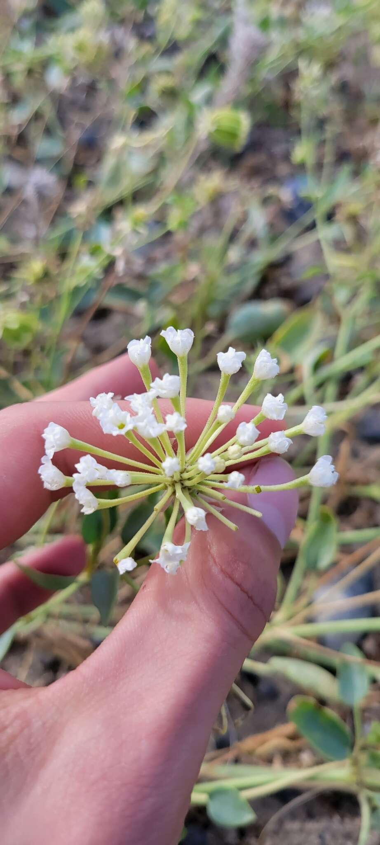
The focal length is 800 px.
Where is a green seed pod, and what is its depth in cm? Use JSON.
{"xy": [226, 127], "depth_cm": 31.0}
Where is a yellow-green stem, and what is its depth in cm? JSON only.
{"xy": [211, 418], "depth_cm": 17.4}
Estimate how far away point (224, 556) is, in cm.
18.9
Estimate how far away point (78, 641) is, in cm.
31.4
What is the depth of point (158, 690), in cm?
17.3
